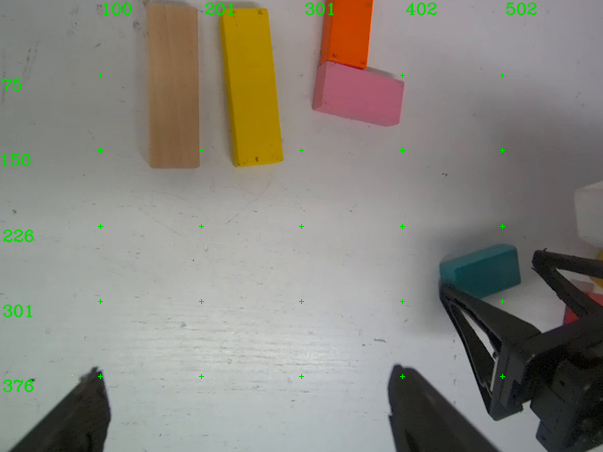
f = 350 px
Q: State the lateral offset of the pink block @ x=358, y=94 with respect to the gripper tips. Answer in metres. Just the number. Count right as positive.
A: 0.067
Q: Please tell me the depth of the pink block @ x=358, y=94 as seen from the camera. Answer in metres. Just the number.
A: 0.226
